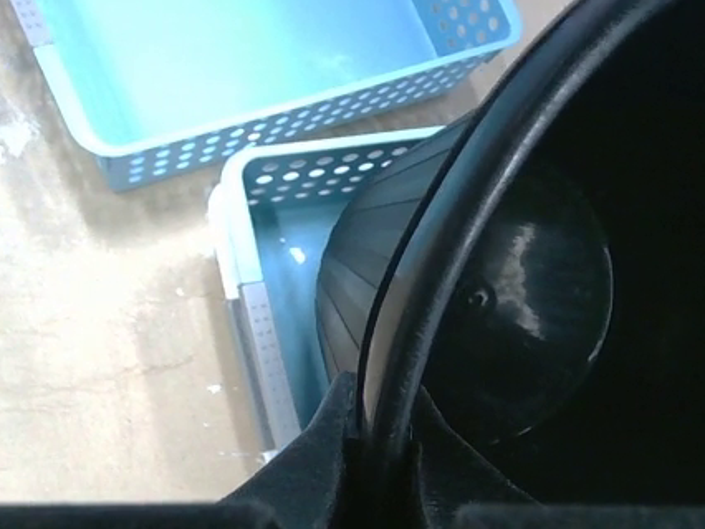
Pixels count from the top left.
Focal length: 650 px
Depth reading at the surface at (58, 141)?
A. 33 inches B. 8 inches C. 65 inches D. 16 inches
D

From the camera, how far is the surface at (202, 291)?
A. 16 inches B. 29 inches
A

How much is the distance from the surface at (669, 395) to the surface at (211, 50)?
A. 5 inches B. 15 inches C. 9 inches D. 3 inches
B

Could you estimate how far the surface at (553, 323) is from the camera?
A. 15 inches B. 9 inches
B

Does the surface at (172, 81) or the surface at (52, 76) sit farther from the camera?
A. the surface at (52, 76) B. the surface at (172, 81)
B

From the surface at (553, 323), how far is the surface at (58, 141)?
A. 13 inches B. 23 inches
A

Depth of the surface at (669, 395) from the viewer?
A. 28 inches B. 15 inches C. 8 inches
C

